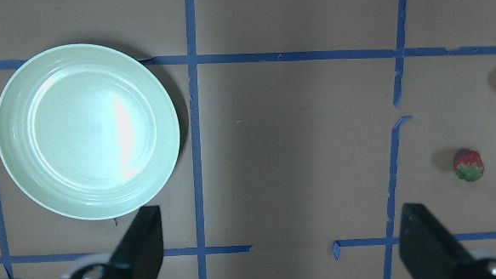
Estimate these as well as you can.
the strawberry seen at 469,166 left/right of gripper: Right
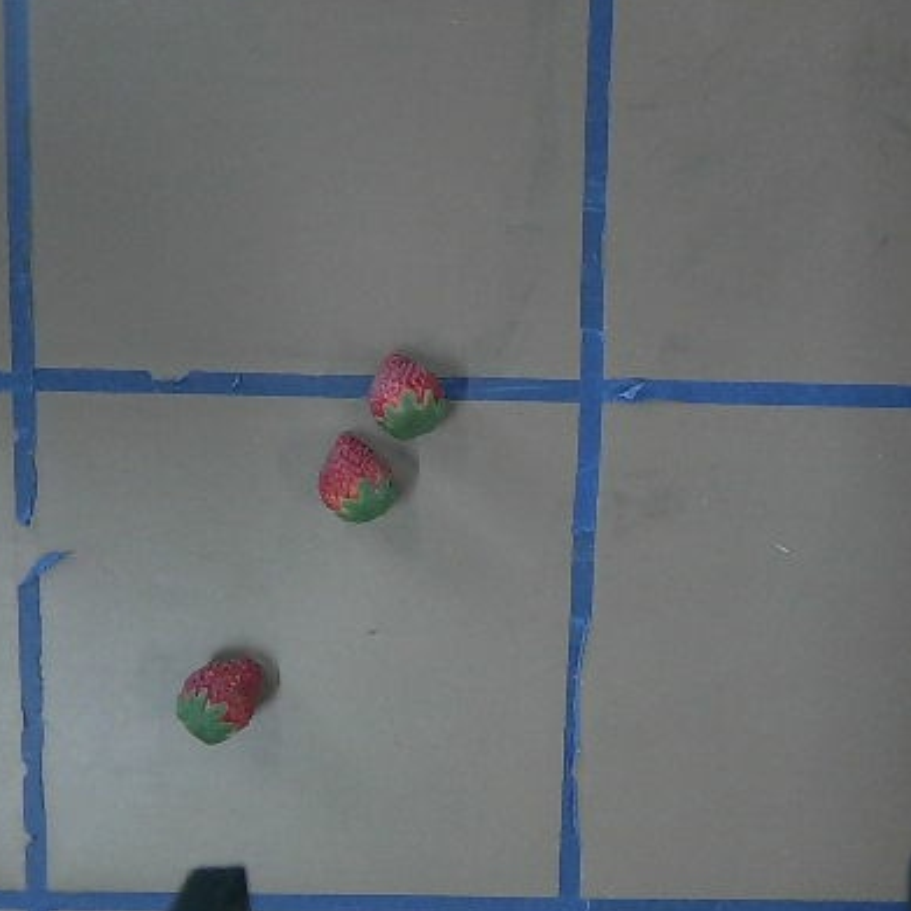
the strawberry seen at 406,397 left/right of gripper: Left
